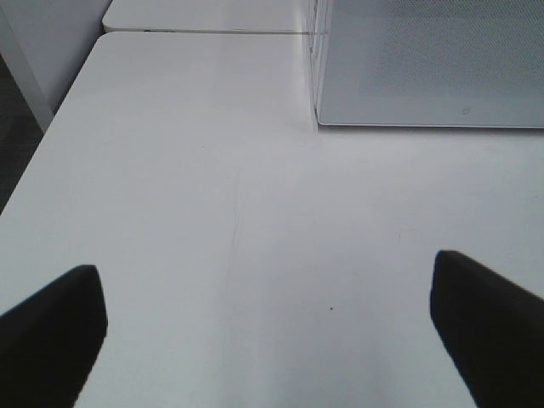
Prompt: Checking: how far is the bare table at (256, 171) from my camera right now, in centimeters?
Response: 47.5cm

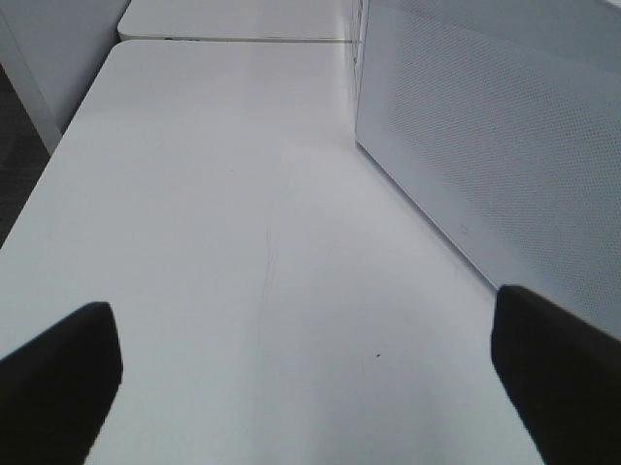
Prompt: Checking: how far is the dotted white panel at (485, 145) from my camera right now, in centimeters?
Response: 34.7cm

